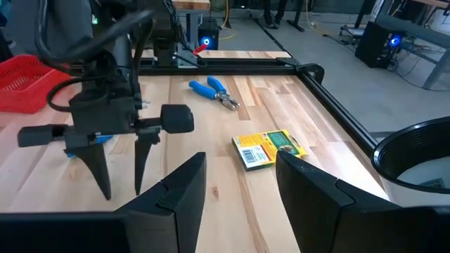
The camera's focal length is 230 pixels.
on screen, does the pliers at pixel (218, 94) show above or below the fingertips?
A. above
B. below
A
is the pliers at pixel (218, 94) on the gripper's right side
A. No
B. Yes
A
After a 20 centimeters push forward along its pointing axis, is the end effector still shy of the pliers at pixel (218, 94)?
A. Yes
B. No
A
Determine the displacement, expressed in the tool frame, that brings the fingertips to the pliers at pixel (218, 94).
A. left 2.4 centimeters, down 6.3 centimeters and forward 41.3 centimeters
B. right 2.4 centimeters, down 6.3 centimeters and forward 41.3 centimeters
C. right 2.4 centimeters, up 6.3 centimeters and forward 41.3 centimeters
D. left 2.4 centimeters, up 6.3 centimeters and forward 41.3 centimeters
A
